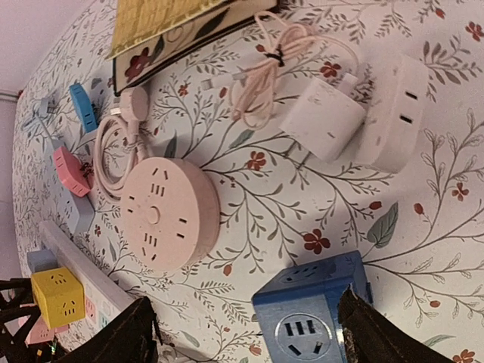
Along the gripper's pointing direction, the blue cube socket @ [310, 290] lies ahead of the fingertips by 22 mm.
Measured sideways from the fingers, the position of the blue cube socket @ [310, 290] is 33 mm right.
